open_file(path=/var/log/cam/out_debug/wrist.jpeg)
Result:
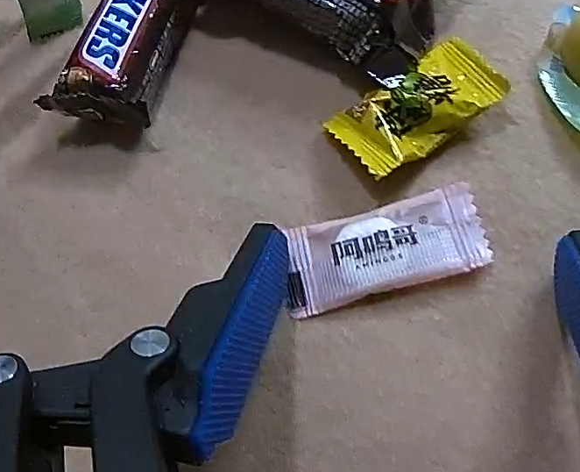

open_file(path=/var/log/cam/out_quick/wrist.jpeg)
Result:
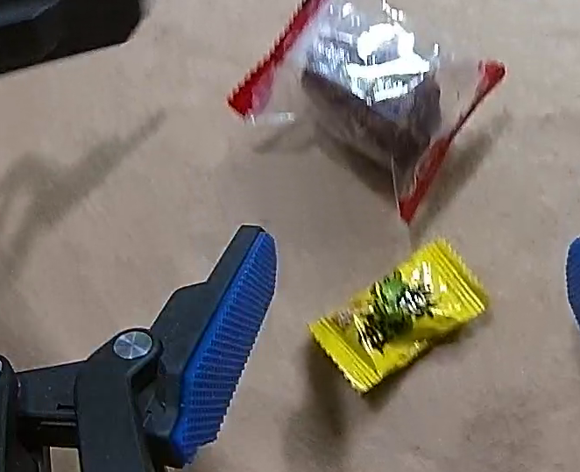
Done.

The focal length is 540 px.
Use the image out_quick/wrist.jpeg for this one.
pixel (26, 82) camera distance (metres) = 0.244
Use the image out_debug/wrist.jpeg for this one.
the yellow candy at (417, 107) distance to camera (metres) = 0.130
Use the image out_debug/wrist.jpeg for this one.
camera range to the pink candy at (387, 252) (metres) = 0.126
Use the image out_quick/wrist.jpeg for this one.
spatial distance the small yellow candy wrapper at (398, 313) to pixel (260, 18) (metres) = 0.136
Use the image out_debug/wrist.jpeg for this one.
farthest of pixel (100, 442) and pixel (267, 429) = pixel (267, 429)
